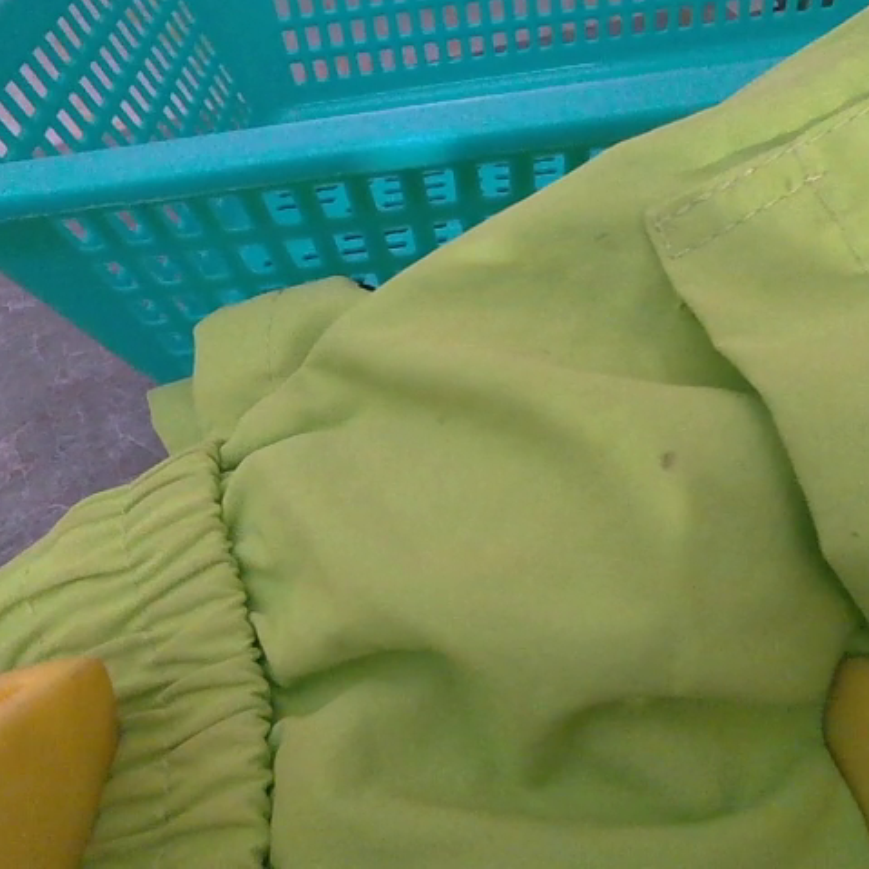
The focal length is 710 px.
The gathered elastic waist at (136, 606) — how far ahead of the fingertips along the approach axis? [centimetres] 0.7 centimetres
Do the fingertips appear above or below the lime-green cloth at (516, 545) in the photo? below
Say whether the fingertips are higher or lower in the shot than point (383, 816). higher
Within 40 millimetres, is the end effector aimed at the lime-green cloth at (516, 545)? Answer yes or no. yes
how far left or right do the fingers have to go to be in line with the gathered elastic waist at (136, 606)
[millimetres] 45 millimetres to the left
